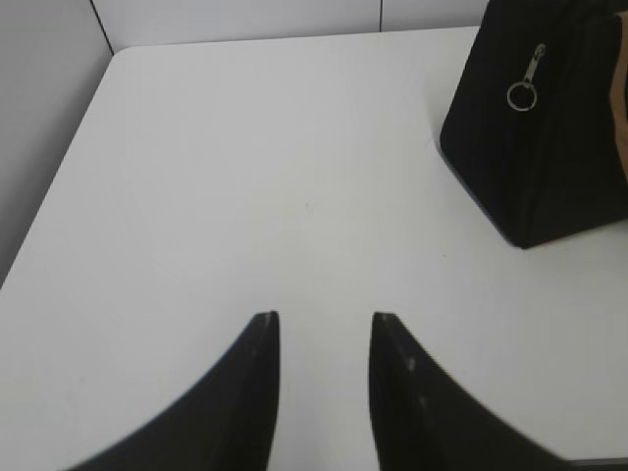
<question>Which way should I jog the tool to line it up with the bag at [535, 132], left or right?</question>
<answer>Right</answer>
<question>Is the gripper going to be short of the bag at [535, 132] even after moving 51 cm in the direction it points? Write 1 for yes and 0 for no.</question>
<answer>0</answer>
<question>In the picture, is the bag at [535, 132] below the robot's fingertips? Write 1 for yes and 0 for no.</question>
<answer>0</answer>
